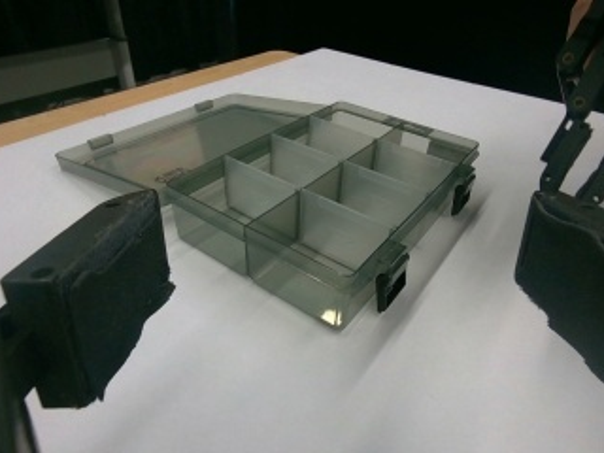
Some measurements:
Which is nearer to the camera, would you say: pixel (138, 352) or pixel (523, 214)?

Pixel (138, 352)

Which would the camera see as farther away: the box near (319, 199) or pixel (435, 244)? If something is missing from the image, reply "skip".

Pixel (435, 244)

